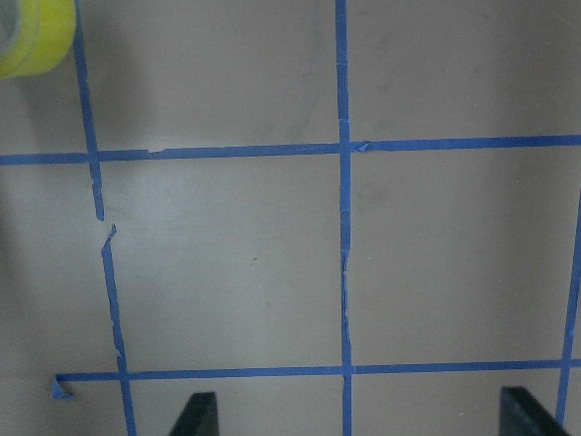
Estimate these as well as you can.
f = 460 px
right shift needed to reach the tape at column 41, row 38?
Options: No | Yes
No
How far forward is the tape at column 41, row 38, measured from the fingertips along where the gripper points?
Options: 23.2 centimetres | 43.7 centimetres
23.2 centimetres
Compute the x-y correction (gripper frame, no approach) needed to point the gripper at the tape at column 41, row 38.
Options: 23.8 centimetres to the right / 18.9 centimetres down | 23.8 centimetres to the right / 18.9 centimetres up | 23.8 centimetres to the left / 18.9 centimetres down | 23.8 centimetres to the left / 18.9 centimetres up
23.8 centimetres to the left / 18.9 centimetres up
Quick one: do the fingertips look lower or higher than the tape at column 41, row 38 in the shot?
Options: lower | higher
lower
